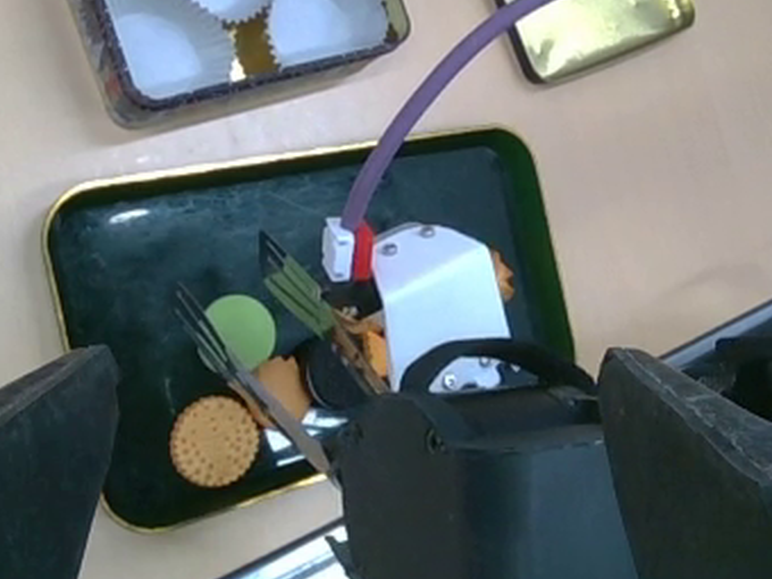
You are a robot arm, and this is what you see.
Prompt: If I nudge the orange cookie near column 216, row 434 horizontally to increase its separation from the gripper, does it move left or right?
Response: left

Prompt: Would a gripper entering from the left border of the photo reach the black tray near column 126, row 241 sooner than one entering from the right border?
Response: yes

